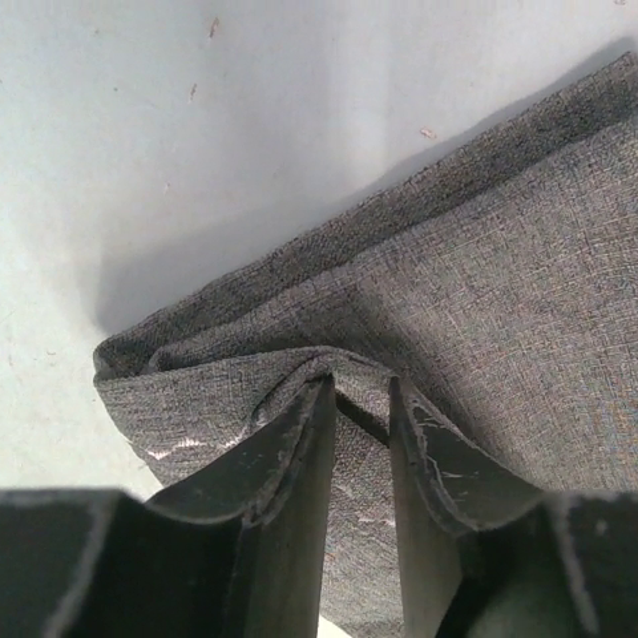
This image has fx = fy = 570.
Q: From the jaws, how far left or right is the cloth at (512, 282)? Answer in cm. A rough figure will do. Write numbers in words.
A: Four centimetres to the right
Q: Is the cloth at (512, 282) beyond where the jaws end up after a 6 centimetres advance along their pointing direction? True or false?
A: False
